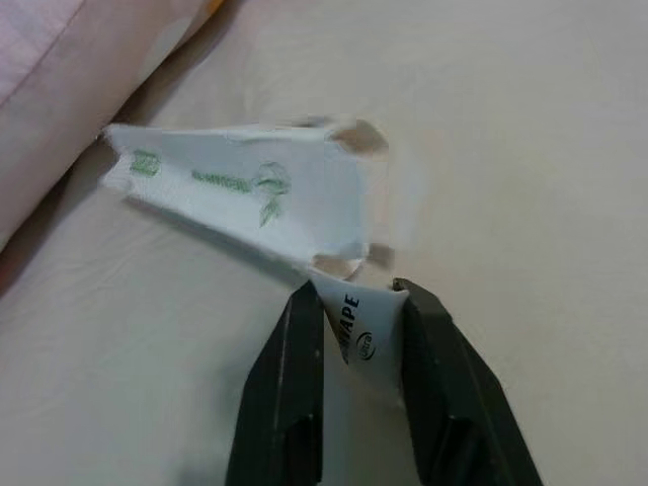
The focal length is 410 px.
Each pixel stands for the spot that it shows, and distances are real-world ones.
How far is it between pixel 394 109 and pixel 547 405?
0.325 feet

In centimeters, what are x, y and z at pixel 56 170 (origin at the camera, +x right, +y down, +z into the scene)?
(-12.8, -3.3, 19.4)

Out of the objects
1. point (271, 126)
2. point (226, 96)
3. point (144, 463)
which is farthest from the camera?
point (226, 96)

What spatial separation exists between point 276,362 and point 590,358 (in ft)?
0.232

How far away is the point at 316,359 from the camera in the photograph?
7.3 cm

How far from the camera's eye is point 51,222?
0.186 metres

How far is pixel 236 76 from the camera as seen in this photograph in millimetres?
183

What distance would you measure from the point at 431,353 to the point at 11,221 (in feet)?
0.670

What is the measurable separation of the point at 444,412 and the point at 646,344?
0.187 feet

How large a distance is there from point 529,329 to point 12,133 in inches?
7.77

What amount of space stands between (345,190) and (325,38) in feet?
0.326

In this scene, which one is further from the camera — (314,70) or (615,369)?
(314,70)

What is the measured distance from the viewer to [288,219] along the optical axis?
0.123 meters

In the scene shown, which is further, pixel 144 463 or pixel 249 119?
pixel 249 119

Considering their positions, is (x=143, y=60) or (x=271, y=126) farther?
(x=143, y=60)

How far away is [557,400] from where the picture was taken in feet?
0.289

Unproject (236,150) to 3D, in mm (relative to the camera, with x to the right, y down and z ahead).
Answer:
(-28, -28, 128)

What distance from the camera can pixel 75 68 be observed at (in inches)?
6.66

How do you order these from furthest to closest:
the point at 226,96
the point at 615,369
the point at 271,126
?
the point at 226,96
the point at 271,126
the point at 615,369

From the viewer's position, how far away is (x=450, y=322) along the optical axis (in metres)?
0.080

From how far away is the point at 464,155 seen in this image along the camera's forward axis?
4.88 inches

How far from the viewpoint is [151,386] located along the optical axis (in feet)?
0.413

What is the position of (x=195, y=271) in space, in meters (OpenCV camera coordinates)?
(-0.044, 0.011, 0.141)
